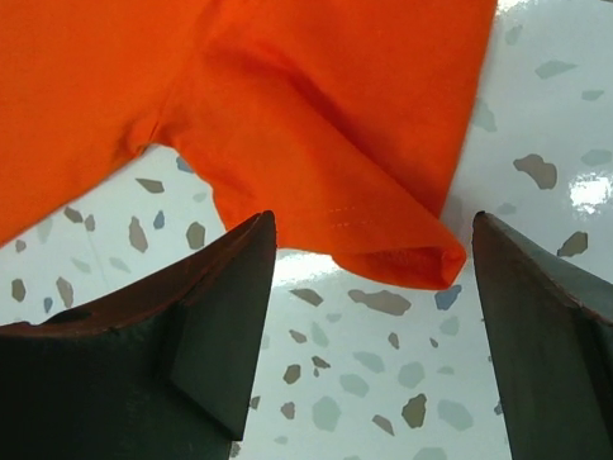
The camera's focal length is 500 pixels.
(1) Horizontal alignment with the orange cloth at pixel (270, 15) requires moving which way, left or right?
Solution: Easy: left.
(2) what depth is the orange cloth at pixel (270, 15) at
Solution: 231 mm from the camera.
